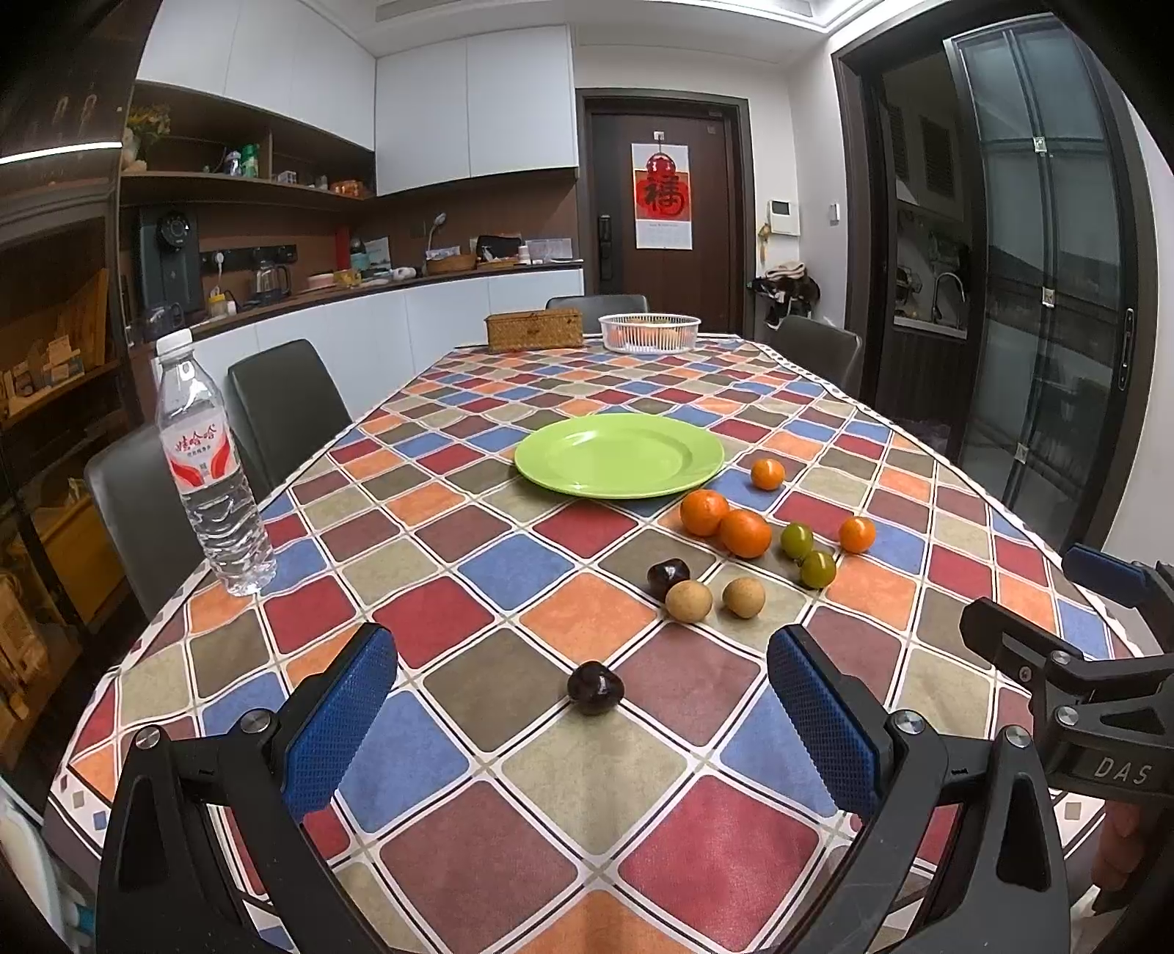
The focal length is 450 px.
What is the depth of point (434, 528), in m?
0.390
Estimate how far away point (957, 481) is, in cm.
41.2
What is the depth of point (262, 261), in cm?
128.6
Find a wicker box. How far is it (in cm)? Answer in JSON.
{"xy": [534, 329], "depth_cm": 112.0}
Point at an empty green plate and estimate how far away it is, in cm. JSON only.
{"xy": [621, 456], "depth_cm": 49.5}
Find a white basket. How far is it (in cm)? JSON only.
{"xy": [650, 332], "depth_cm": 100.6}
